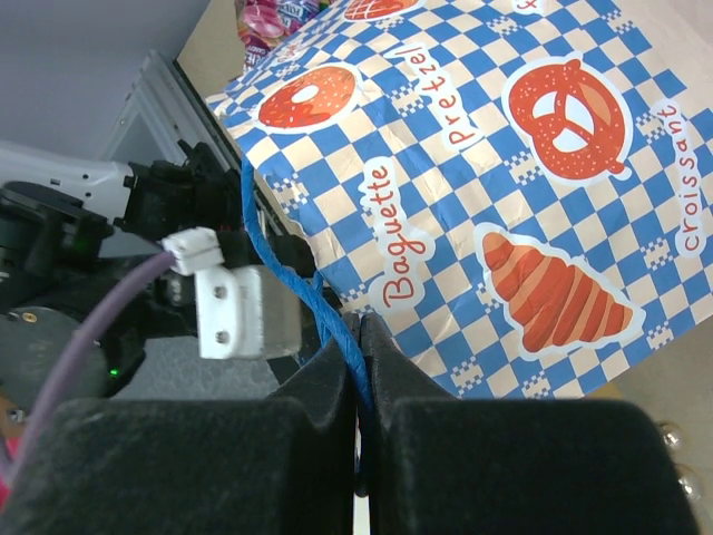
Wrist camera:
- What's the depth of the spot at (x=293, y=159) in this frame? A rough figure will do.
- 16 centimeters
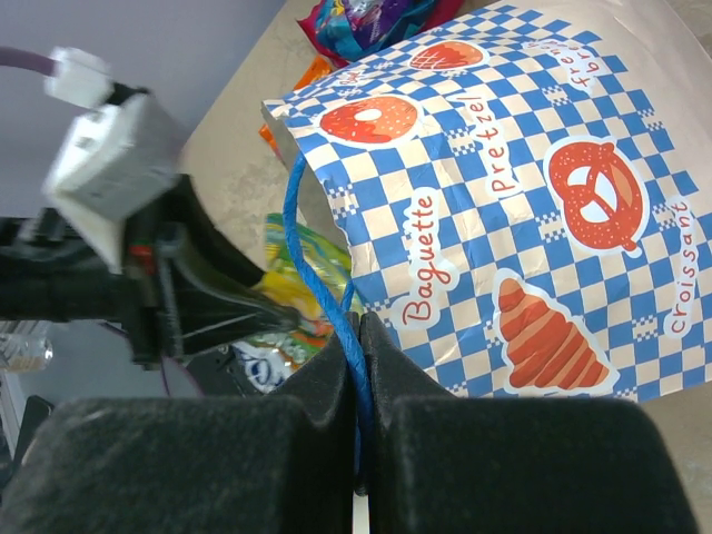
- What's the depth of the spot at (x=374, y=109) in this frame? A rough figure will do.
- 19 centimeters
